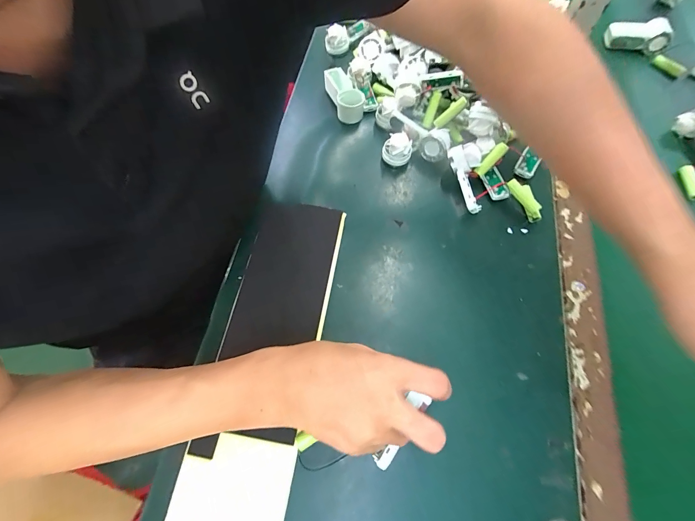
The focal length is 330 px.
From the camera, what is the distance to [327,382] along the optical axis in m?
0.258

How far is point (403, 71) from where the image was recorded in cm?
48.4

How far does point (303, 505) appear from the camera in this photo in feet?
0.986

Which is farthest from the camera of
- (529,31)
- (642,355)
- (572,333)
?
(642,355)

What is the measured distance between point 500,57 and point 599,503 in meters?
0.419

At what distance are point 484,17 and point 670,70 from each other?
60.7 cm

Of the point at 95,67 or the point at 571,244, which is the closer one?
the point at 95,67

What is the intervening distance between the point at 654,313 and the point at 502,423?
0.818 ft

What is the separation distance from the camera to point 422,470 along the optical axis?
1.050ft

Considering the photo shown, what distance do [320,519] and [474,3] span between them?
47.6cm

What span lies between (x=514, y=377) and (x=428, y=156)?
1.013ft

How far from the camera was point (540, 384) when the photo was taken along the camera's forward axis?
0.348 meters

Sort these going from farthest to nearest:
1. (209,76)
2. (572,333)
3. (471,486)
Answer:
(572,333), (471,486), (209,76)

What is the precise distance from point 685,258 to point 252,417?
1.091 feet

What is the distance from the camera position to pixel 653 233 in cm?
23.8

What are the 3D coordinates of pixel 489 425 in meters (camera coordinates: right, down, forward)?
(0.144, 0.167, 0.332)

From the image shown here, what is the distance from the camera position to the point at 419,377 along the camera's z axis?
10.46 inches

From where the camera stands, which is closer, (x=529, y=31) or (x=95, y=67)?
(x=95, y=67)

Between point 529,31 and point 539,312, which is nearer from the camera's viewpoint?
point 529,31

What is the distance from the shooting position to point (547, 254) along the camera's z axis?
1.391ft

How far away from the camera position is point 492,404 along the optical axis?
34.0 cm

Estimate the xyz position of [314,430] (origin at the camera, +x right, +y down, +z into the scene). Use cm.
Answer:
(-2.6, 13.5, 25.8)

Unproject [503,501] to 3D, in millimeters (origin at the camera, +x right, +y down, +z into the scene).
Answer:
(144, 223, 303)
